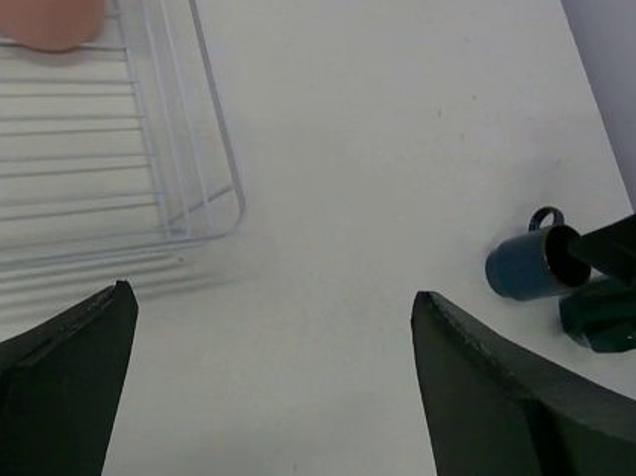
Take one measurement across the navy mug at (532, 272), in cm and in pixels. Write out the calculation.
Physical size: about 8.9 cm
Endpoints: (506, 297), (577, 233)
Size in the image = sqrt((577 - 506)^2 + (297 - 233)^2) = 96 px
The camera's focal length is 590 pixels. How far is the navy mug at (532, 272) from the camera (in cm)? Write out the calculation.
Depth = focal length * physical size / size in the image = 590 * 8.9 / 96 = 54.7 cm
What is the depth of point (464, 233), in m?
0.595
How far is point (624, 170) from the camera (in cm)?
79.9
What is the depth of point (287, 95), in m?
0.537
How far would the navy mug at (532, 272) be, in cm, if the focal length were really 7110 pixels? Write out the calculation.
Depth = focal length * physical size / size in the image = 7110 * 8.9 / 96 = 659.2 cm
